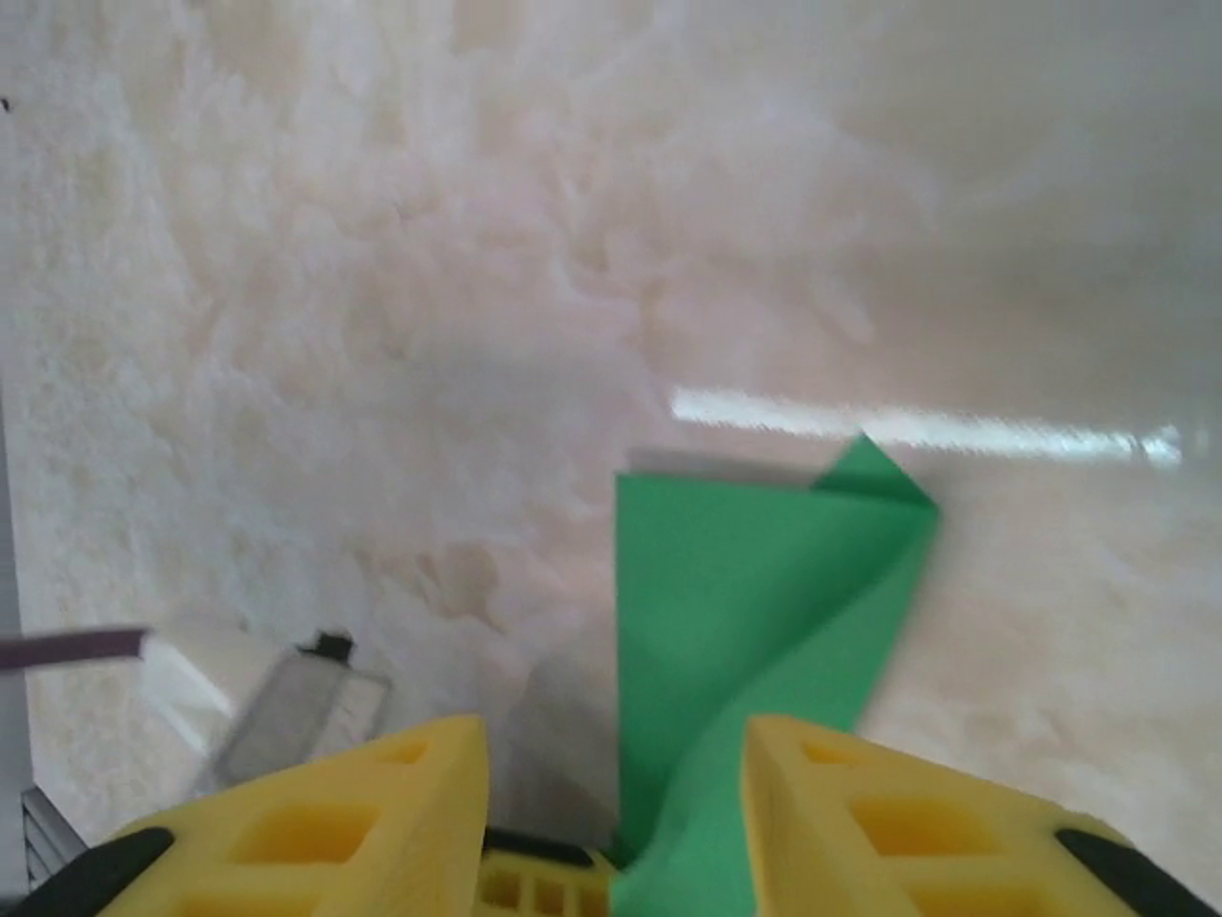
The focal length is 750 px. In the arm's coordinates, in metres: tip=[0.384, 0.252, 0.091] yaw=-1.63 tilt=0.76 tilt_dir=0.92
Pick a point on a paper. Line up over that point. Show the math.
Paper: at (764, 593)
Spot straight below the gripper: (852, 620)
Gap right in the picture: about -0.019 m
Gap up in the picture: about 0.004 m
Picture right, in the arm's axes = (cos(yaw), sin(yaw)) = (cos(-1.63), sin(-1.63)) = (-0.059, -0.998)
Picture up, in the arm's axes = (-sin(yaw), cos(yaw)) = (0.998, -0.059)
Move = gap right * picture right + gap up * picture up = -0.019 * (-0.059, -0.998) + 0.004 * (0.998, -0.059) = (0.005, 0.019) m
New position = tip + move = (0.384, 0.252) + (0.005, 0.019) = (0.389, 0.271) m
Length of the move = sqrt(0.005^2 + 0.019^2) = 0.01965 m
Lined up already (within 0.02 m)? 0.01965 < 0.02, so yes
